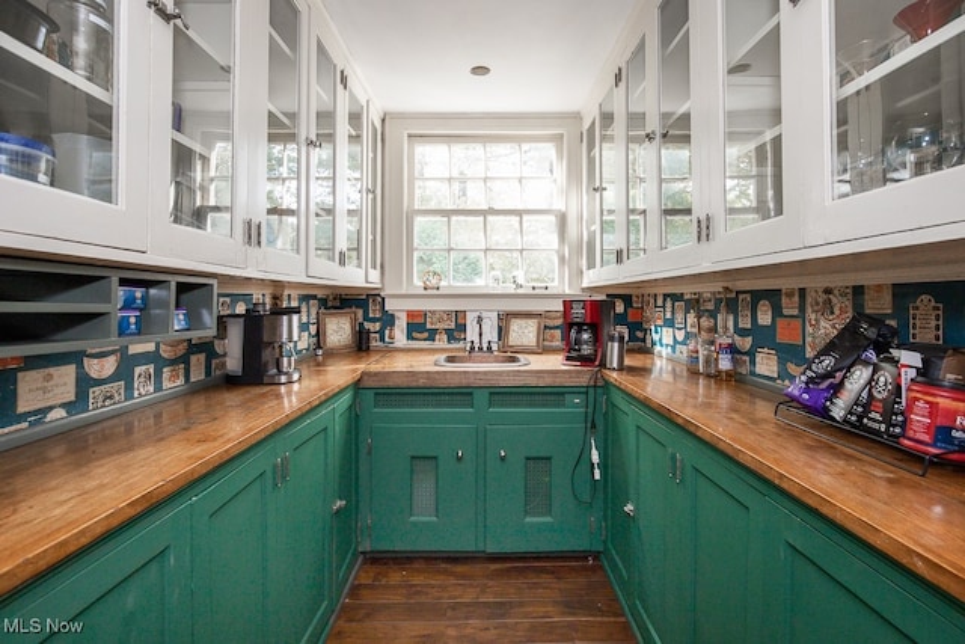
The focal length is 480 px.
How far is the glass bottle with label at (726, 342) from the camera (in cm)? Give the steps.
Opposite edges: (725, 293), (728, 379)
True size ≈ 35.4 cm
Size in pixels = √((728 - 725)² + (379 - 293)²) = 86 px
Distance = focal length × true size / size in pixels = 480 × 35.4 / 86 = 197.6 cm
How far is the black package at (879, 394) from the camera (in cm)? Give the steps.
Opposite edges: (883, 360), (883, 436)
True size ≈ 16.6 cm
Size in pixels = 436 - 360 = 76 px
Distance = focal length × true size / size in pixels = 480 × 16.6 / 76 = 104.8 cm
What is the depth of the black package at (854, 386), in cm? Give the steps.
Opposite edges: (875, 360), (837, 421)
True size ≈ 17.1 cm
Size in pixels = √((875 - 837)² + (421 - 360)²) = 72 px
Distance = focal length × true size / size in pixels = 480 × 17.1 / 72 = 114.0 cm
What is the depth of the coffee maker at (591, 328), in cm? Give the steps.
Opposite edges: (588, 298), (588, 366)
True size ≈ 34.4 cm
Size in pixels = 366 - 298 = 68 px
Distance = focal length × true size / size in pixels = 480 × 34.4 / 68 = 242.8 cm
